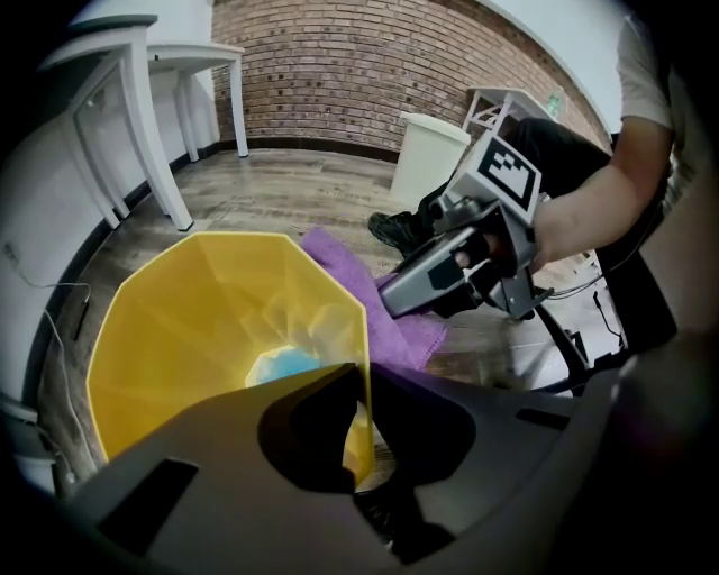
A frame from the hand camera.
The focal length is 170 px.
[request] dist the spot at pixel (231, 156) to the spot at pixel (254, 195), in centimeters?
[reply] 80.7 centimeters
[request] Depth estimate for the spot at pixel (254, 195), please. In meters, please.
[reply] 0.646 meters
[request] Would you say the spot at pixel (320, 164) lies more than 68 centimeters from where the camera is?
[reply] Yes
